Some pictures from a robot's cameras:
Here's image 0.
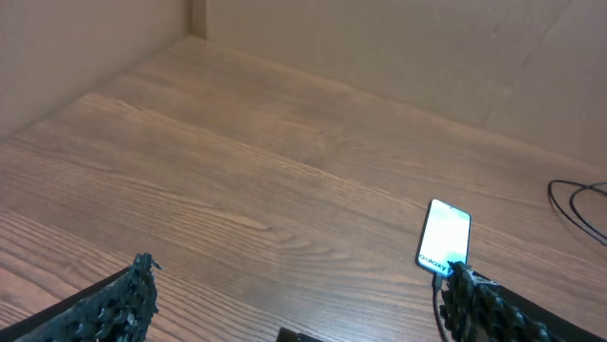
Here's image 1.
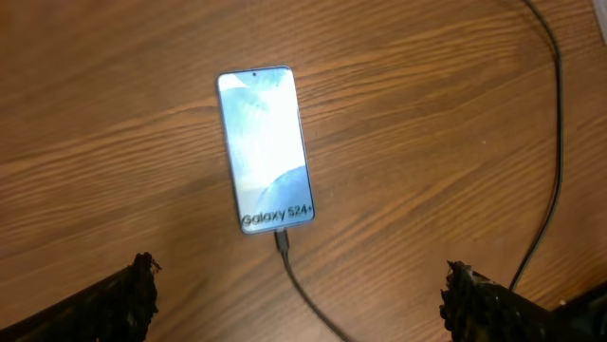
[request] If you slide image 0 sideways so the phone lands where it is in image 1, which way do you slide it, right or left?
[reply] left
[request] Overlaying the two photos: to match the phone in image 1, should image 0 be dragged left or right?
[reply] left
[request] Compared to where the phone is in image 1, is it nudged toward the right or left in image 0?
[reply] right
